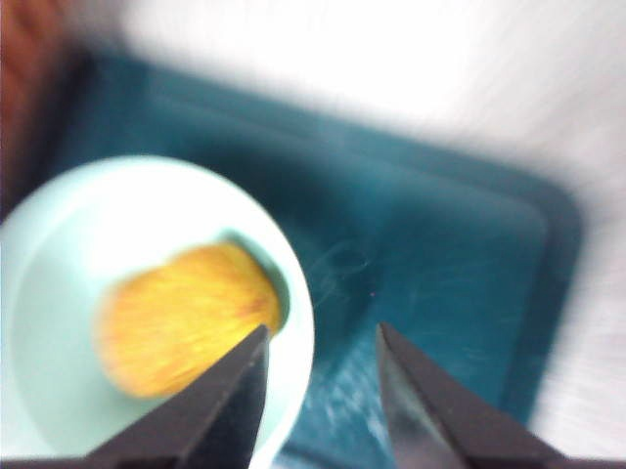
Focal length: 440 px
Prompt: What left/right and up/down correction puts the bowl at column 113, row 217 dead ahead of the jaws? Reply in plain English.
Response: 3.4 in to the left and 0.5 in up, then it's aligned.

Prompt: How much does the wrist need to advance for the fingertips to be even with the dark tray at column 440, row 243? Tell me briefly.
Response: 3.0 in along the approach axis.

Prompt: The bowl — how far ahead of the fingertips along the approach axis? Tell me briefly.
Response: 2.7 in forward.

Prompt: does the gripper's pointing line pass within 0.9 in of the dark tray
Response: No

